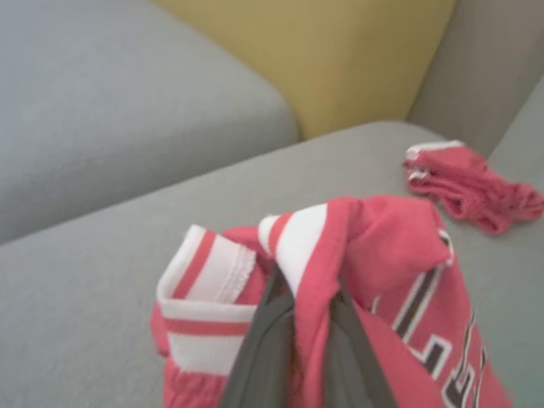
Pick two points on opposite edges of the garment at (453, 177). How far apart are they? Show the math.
Physical size ≈ 17.0 cm
Endpoints: (408, 149), (521, 220)
Size in pixels = √((521 − 408)² + (220 − 149)²) = 133 px
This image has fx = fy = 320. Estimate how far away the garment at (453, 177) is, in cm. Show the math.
Depth = focal length × physical size ÷ size in pixels = 320 × 17.0 ÷ 133 = 40.9 cm
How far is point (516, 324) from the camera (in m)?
0.314
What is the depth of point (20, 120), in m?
0.443
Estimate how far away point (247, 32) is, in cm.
73.9
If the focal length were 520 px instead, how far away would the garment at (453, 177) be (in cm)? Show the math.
Depth = focal length × physical size ÷ size in pixels = 520 × 17.0 ÷ 133 = 66.5 cm
